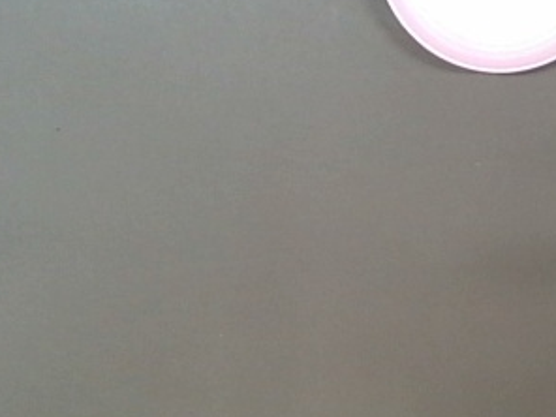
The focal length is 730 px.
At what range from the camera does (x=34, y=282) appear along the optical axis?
72.2cm

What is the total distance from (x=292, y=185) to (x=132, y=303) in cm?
19.1

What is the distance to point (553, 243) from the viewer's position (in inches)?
23.97

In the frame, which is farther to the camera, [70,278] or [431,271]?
[70,278]

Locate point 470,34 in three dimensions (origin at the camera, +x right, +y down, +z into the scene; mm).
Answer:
(155, -141, 572)

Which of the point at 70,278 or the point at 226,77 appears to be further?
the point at 70,278

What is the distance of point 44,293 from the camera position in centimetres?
72.4

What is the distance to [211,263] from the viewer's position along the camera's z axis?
26.83 inches

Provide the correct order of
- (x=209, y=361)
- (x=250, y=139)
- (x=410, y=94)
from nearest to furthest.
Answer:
(x=410, y=94), (x=250, y=139), (x=209, y=361)

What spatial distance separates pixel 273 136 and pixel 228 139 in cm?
4.0

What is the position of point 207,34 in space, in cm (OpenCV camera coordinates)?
(-5.7, -14.6, 63.2)

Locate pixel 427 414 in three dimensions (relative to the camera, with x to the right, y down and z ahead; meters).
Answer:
(0.140, 0.194, 0.672)

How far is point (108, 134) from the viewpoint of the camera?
67.2 centimetres

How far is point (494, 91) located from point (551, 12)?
0.255 ft

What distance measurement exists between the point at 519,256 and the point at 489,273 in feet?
0.101

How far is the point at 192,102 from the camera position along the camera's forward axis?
2.128 ft

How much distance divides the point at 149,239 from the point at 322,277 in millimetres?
160

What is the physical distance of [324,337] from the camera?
2.216ft

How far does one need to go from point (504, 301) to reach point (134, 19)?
0.402m

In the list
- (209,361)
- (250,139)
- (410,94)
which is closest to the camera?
(410,94)

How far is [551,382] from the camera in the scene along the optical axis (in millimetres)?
639

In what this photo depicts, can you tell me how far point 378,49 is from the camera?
603 millimetres
